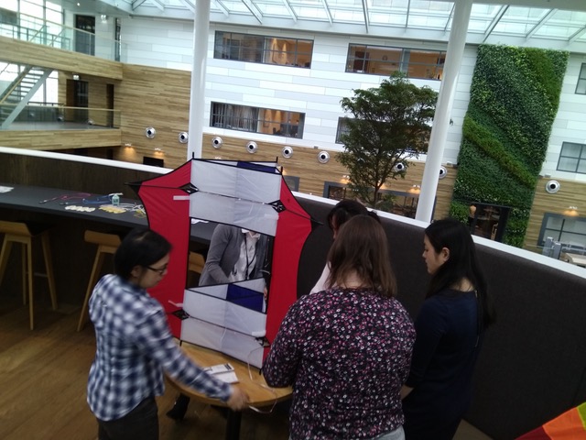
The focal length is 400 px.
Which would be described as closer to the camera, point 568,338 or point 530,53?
point 568,338

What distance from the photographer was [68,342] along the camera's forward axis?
3004 mm

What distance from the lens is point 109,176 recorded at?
3.43m

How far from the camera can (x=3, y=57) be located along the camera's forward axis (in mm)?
9695

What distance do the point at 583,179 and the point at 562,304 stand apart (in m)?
13.8

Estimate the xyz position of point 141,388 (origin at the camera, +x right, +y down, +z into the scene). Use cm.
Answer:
(-52, 57, 135)

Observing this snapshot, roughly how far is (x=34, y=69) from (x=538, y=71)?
1496 cm

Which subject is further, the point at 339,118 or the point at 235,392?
the point at 339,118

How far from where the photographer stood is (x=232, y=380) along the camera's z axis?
1630mm

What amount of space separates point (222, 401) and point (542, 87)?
577 inches

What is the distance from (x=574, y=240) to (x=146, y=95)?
51.5 ft

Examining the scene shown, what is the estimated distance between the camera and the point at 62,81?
1565 centimetres

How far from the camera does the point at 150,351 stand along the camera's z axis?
1234mm

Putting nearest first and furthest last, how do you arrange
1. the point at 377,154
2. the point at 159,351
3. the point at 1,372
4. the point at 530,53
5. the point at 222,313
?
the point at 159,351
the point at 222,313
the point at 1,372
the point at 377,154
the point at 530,53

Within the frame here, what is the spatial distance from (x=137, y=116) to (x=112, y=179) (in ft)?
41.5

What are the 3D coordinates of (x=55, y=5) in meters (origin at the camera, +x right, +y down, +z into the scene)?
(-8.72, -7.84, 14.50)

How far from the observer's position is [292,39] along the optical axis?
1383 cm

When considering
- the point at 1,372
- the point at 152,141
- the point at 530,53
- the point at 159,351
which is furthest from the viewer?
the point at 152,141

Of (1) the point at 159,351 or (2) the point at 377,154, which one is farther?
(2) the point at 377,154

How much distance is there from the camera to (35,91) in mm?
10680

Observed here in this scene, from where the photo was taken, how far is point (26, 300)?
11.6 ft

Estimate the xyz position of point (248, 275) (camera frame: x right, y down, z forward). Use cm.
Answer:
(-21, 27, 191)

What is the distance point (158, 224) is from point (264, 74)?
13358 mm
